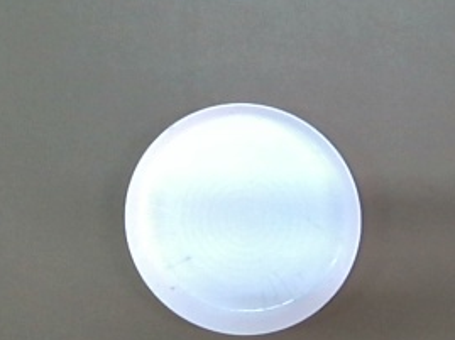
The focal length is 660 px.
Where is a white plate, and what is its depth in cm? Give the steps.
Pixel: (242, 219)
Endpoints: (159, 136), (326, 302)
Size in the image = sqrt((326 - 159)**2 + (302 - 136)**2) = 235 px
Real size ~ 18.4 cm
Distance = focal length * real size / size in the image = 660 * 18.4 / 235 = 51.7 cm
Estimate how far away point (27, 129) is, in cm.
51.4
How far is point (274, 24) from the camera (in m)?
0.498
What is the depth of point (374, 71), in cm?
50.4
